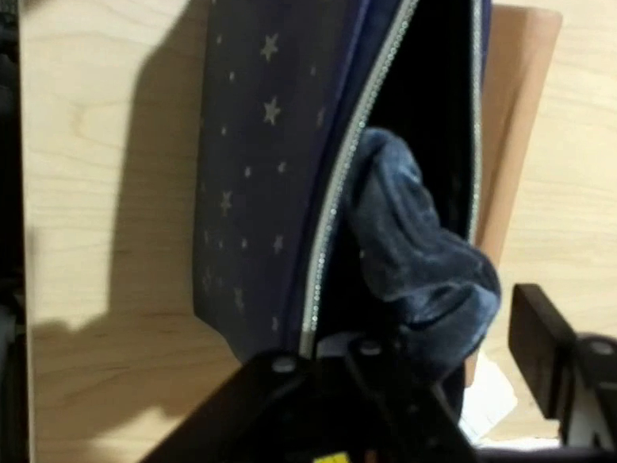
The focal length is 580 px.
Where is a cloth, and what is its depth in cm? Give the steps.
Location: (430, 275)
Edges: (358, 145), (471, 352)
Apparent span = sqrt((471 - 358)^2 + (352 - 145)^2) = 236 px
Physical span ≈ 5.5 cm
Distance from the camera = focal length * physical span / apparent span = 580 * 5.5 / 236 = 13.5 cm
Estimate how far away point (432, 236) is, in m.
0.131
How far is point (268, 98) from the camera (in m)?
0.167
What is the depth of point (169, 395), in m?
0.277
